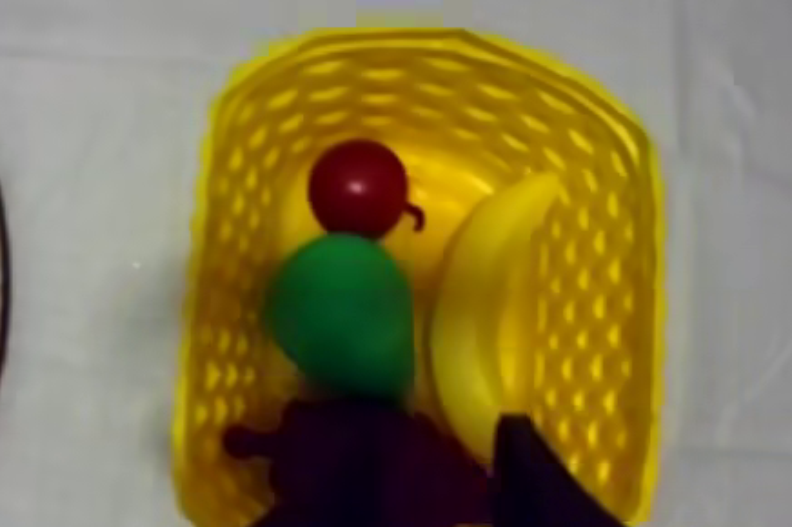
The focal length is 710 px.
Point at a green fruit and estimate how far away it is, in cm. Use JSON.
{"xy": [338, 302], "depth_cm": 28.5}
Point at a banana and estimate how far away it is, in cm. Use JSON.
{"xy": [487, 253], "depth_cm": 35.1}
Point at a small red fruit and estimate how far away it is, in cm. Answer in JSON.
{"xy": [360, 180], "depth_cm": 31.1}
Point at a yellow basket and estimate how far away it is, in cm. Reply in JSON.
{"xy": [487, 113], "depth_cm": 31.6}
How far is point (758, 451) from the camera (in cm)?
38.3
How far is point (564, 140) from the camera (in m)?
0.31
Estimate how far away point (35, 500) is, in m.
0.29
